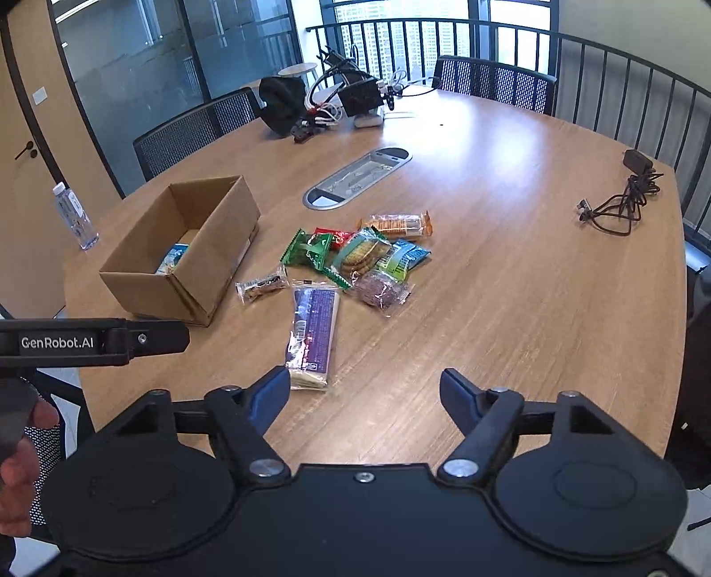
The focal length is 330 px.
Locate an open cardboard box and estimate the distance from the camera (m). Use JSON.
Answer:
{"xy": [146, 284], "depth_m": 0.328}

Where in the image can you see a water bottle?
[75, 217]

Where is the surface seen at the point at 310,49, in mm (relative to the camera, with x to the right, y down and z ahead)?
(-412, -1907, 2053)

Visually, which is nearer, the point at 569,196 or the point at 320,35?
the point at 569,196

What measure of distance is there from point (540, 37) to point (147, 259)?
1816 mm

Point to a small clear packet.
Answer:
[261, 286]

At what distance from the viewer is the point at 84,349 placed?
0.362ft

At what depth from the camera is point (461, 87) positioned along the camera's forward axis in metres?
0.950

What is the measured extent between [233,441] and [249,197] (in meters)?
0.444

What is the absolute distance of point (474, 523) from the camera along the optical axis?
0.042 m

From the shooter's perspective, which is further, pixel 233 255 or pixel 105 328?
pixel 233 255

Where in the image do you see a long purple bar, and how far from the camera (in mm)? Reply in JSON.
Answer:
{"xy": [313, 330], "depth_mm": 334}

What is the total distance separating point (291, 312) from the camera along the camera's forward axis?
1.272 feet

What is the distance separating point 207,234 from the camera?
1.204ft

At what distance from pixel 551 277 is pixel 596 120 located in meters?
1.458

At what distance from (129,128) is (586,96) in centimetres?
258.9

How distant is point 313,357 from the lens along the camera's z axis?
0.317 m

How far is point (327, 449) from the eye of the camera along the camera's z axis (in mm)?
277

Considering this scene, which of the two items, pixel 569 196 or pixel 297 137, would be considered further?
pixel 297 137

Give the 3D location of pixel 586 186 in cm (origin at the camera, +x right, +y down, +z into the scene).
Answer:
(42.0, -20.2, 49.9)

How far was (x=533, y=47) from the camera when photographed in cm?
114.1
